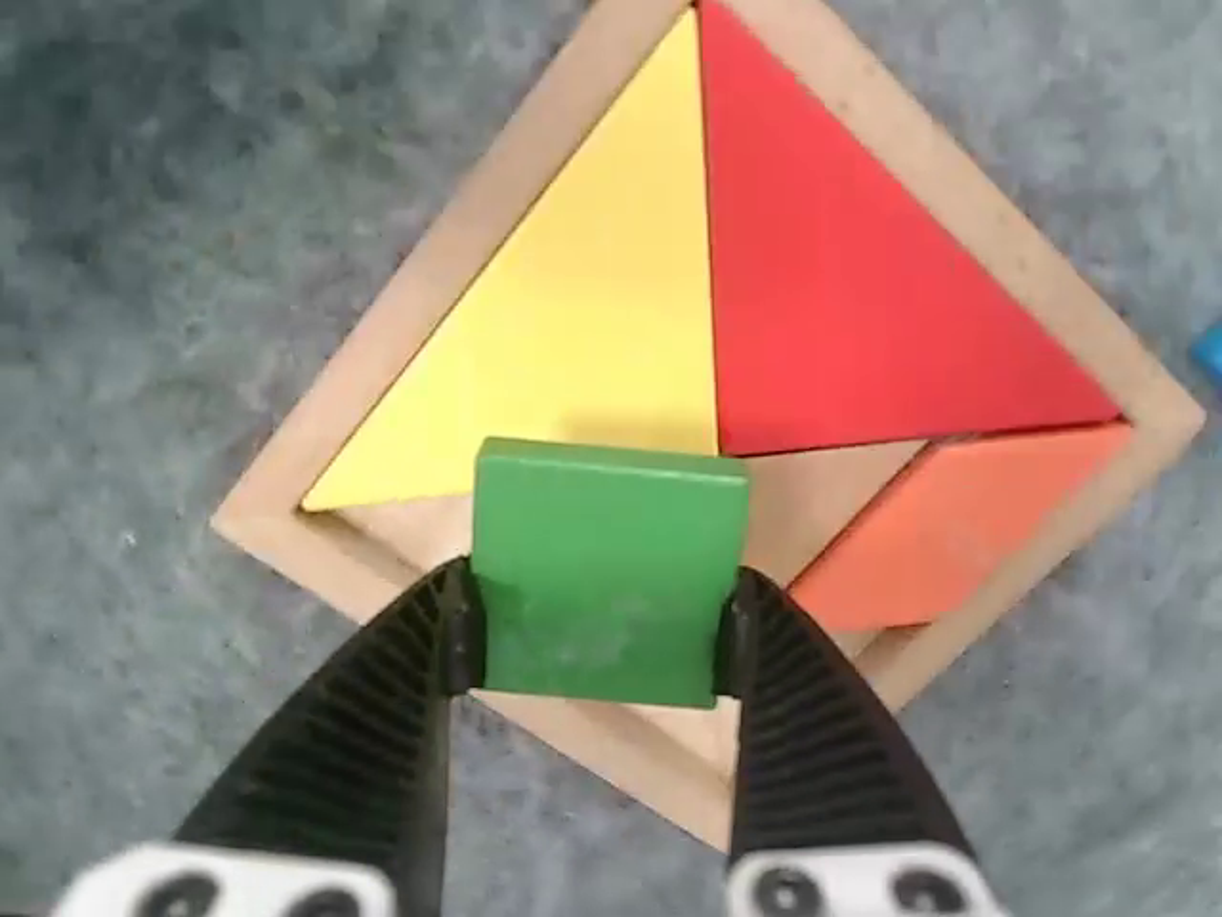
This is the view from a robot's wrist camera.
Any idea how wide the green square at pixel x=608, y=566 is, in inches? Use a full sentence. The true width of the green square at pixel x=608, y=566 is 1.5 inches.
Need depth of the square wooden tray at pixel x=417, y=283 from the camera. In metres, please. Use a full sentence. In camera coordinates, the square wooden tray at pixel x=417, y=283 has a depth of 0.142 metres.
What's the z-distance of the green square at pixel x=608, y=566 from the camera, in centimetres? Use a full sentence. The distance from the camera to the green square at pixel x=608, y=566 is 12.4 centimetres.
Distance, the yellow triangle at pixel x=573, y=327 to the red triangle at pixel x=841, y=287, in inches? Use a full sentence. The direct distance between the yellow triangle at pixel x=573, y=327 and the red triangle at pixel x=841, y=287 works out to 1.8 inches.
